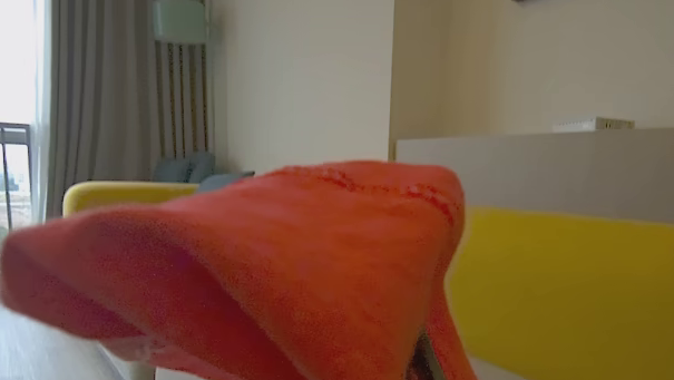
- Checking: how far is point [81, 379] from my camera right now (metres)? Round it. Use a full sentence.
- Relative to the camera, point [81, 379] sits at a depth of 1.6 m.
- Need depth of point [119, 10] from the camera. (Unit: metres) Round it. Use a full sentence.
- From the viewpoint of this photo, point [119, 10] is 3.0 m away.
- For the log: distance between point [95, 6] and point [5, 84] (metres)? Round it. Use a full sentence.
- The Euclidean distance from point [95, 6] to point [5, 84] measures 0.6 m.
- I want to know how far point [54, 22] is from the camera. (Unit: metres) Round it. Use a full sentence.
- As far as I can tell, point [54, 22] is 2.9 m from the camera.
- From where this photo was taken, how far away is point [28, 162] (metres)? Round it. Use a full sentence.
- Point [28, 162] sits 3.0 m from the camera.
